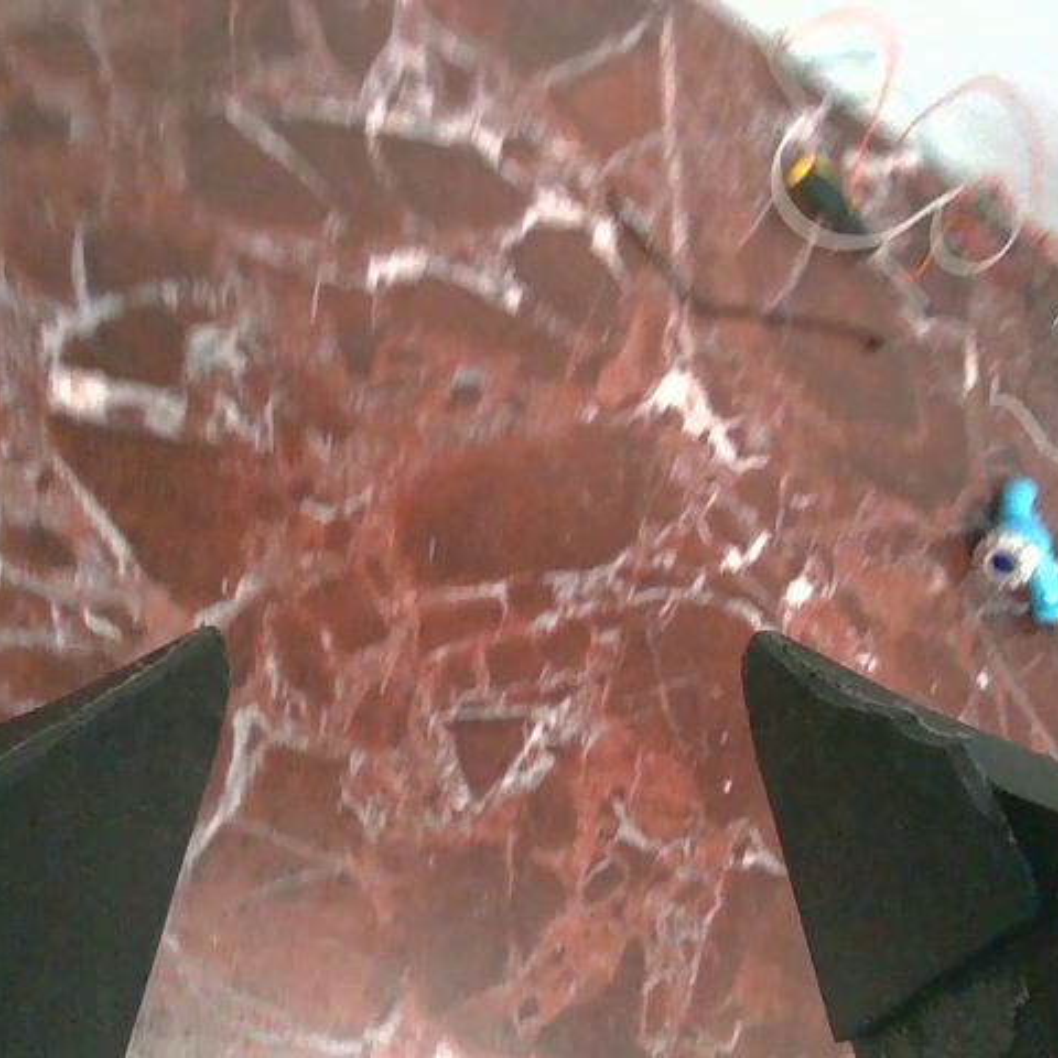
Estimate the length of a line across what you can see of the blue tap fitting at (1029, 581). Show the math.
Physical size ~ 9.0 cm
Edges: (1001, 503), (1045, 625)
Size in pixels = sqrt((1045 - 1001)**2 + (625 - 503)**2) = 130 px
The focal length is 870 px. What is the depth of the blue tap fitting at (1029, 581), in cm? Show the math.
Depth = focal length * physical size / size in pixels = 870 * 9.0 / 130 = 60.2 cm
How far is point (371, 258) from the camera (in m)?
0.404
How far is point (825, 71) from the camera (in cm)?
61.1
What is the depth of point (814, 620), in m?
0.497
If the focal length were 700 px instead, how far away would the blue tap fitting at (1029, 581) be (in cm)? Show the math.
Depth = focal length * physical size / size in pixels = 700 * 9.0 / 130 = 48.5 cm
